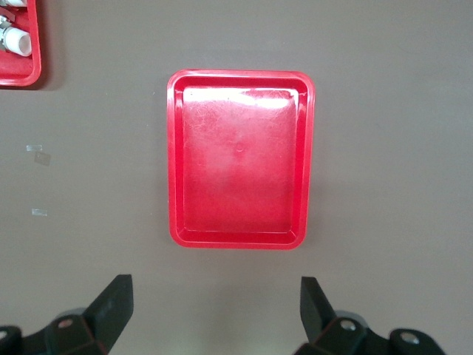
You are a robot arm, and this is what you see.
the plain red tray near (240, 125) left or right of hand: right
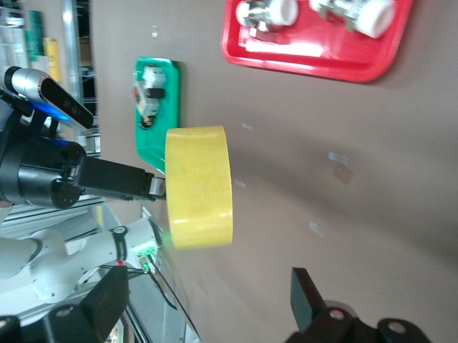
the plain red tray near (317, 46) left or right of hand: right
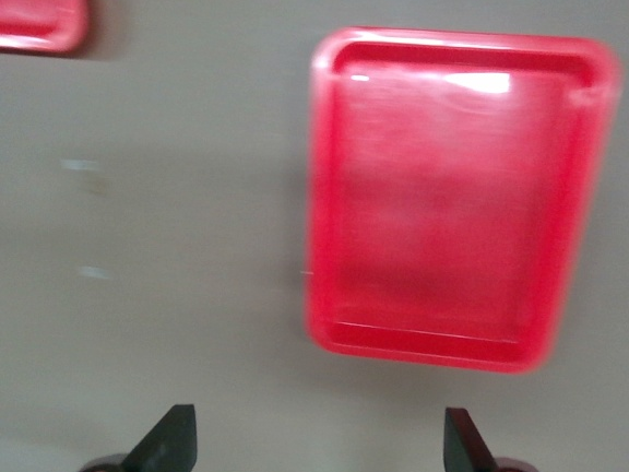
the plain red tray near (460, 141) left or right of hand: right
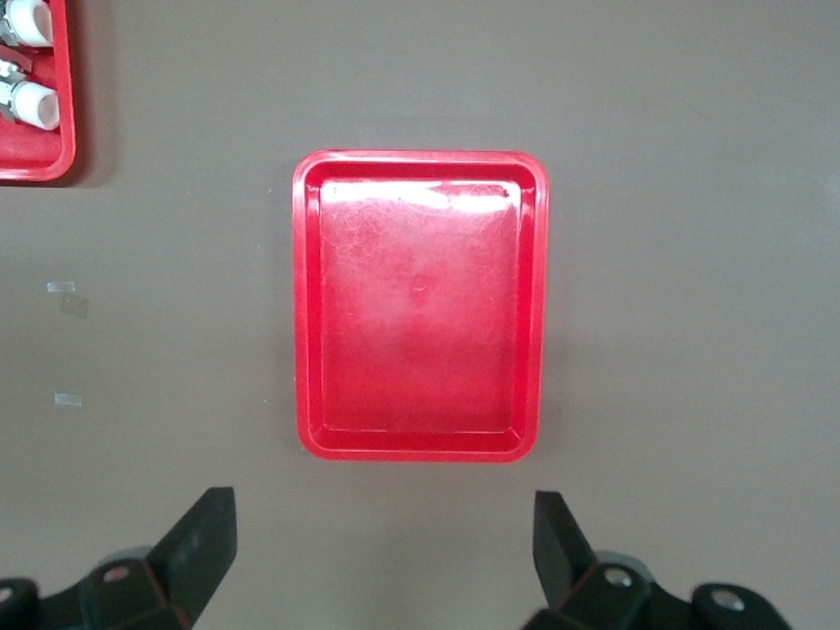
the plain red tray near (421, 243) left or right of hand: right
